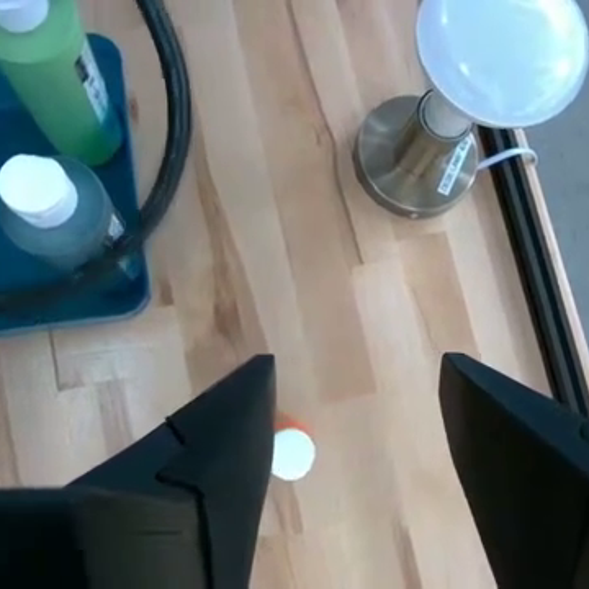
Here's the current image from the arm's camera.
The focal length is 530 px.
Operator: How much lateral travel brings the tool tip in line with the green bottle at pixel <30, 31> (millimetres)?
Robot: 149 mm left.
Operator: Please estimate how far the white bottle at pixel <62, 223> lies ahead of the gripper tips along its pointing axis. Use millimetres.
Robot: 136 mm.
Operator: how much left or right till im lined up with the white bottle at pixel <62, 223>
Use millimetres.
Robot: 125 mm left.
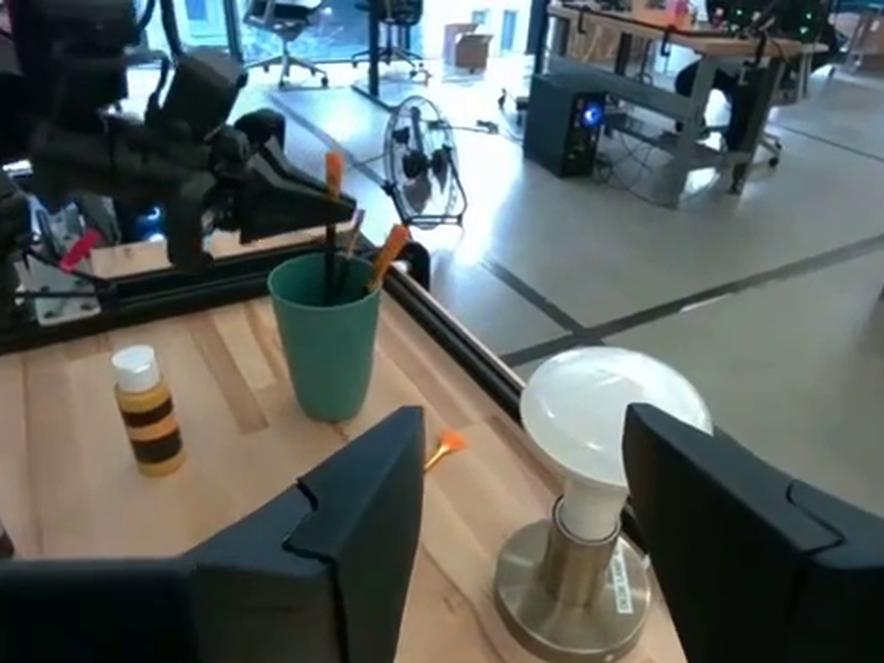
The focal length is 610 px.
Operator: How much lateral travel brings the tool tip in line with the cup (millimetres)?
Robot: 125 mm left.
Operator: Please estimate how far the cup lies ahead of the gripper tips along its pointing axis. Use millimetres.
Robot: 331 mm.
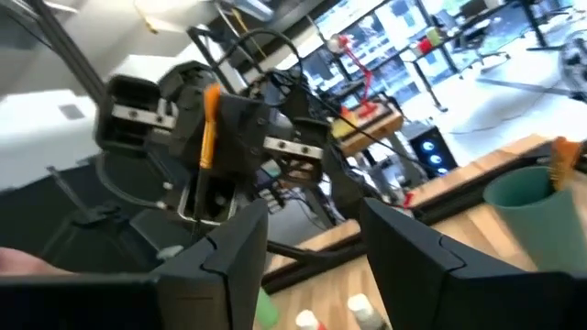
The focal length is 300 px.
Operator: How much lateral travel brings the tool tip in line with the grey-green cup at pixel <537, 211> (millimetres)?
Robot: 272 mm right.
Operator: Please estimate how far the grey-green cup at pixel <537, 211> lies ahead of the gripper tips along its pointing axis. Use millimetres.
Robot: 203 mm.
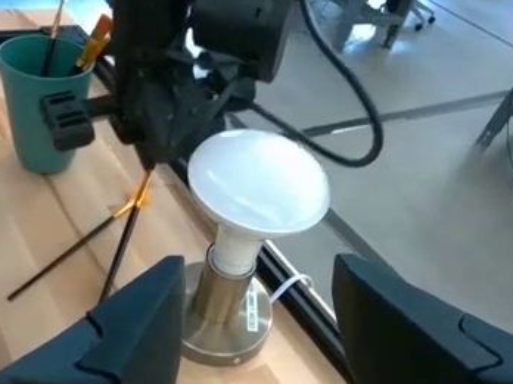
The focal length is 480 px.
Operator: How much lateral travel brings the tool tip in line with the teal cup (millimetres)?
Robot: 208 mm left.
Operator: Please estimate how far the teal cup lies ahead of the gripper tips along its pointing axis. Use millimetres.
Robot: 392 mm.
